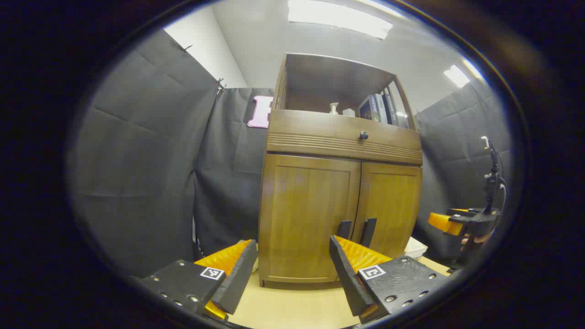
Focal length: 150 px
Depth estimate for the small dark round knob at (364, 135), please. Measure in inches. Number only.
16.4

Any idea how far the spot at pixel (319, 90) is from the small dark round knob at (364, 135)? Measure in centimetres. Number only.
63.4

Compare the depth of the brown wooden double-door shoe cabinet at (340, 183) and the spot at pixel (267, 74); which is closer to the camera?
brown wooden double-door shoe cabinet at (340, 183)

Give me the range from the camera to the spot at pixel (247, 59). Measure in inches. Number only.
65.4

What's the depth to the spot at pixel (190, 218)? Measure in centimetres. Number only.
81.0

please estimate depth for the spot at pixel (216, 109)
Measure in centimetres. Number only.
106.9

